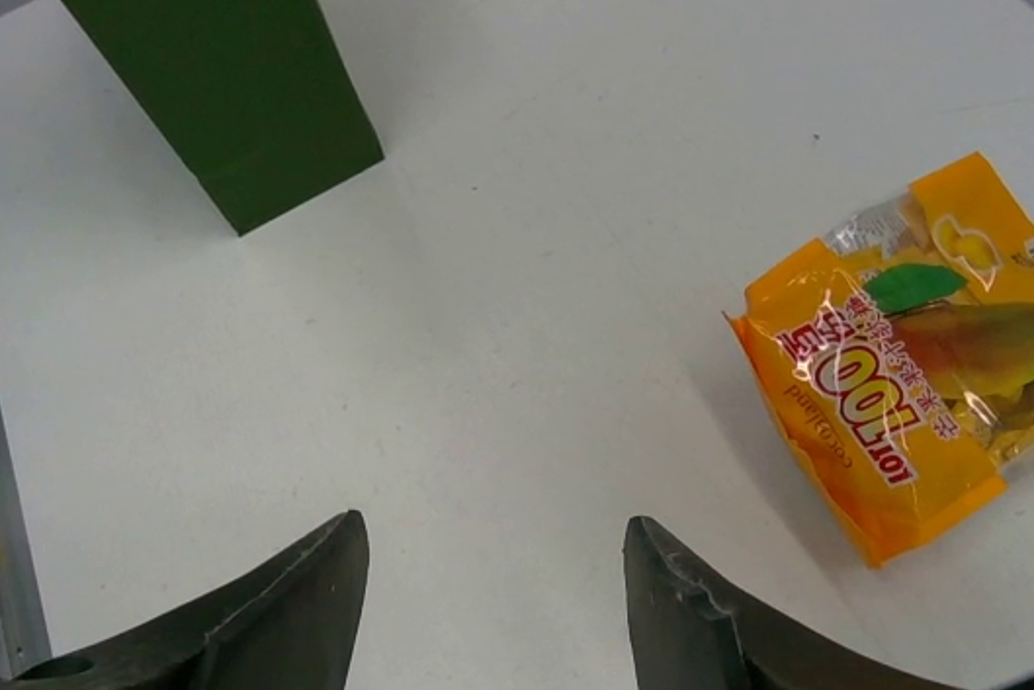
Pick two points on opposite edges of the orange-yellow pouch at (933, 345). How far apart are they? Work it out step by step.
Physical size ≈ 12.6 cm
Endpoints: (847, 221), (1019, 468)
Apparent size = sqrt((1019 - 847)^2 + (468 - 221)^2) = 301 px
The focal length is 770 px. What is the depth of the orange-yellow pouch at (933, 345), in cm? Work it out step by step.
Distance from the camera = focal length * physical size / apparent size = 770 * 12.6 / 301 = 32.2 cm
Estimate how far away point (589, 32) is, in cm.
53.4
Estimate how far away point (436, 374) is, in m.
0.444
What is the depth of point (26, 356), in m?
0.501
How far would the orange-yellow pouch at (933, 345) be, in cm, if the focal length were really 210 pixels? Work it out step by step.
Distance from the camera = focal length * physical size / apparent size = 210 * 12.6 / 301 = 8.8 cm
